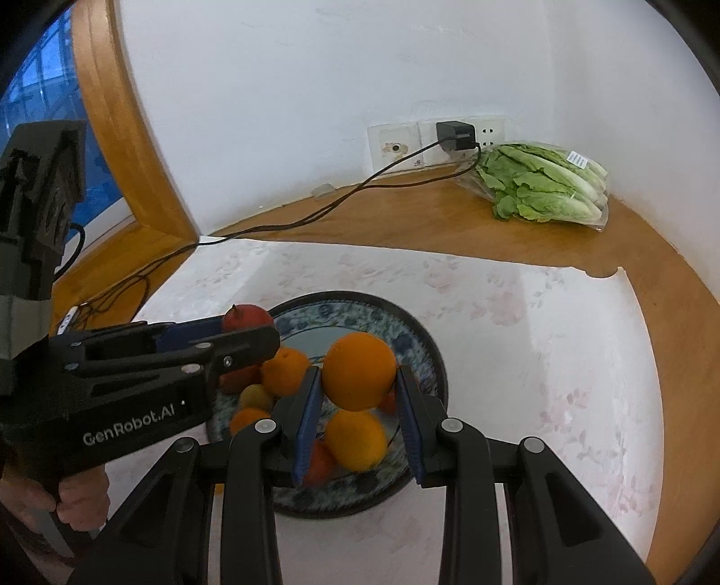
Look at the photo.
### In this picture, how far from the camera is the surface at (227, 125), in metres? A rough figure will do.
0.32 metres

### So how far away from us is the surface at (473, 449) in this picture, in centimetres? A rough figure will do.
6 centimetres

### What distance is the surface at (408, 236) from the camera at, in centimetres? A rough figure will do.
31 centimetres

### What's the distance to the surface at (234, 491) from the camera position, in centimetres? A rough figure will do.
5 centimetres

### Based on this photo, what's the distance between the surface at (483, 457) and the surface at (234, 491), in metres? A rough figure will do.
0.06 metres

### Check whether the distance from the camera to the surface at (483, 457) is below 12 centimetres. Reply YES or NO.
YES

